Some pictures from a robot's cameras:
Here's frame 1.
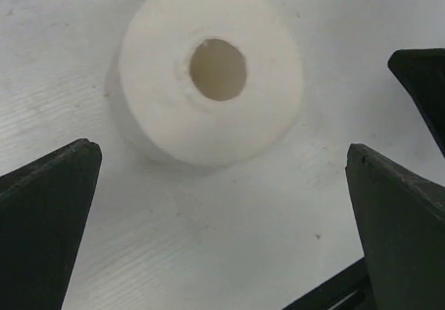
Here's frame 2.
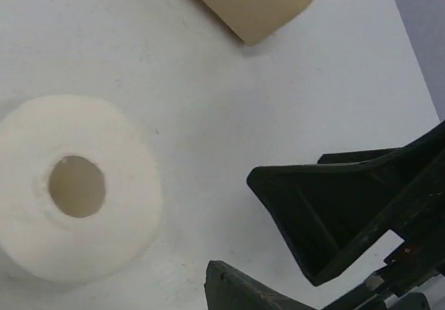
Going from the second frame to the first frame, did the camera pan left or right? Left.
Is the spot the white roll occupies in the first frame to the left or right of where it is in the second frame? Right.
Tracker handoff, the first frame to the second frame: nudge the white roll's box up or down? Down.
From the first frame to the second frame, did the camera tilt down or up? Up.
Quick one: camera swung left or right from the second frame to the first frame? Left.
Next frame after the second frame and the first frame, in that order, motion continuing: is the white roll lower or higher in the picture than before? Higher.
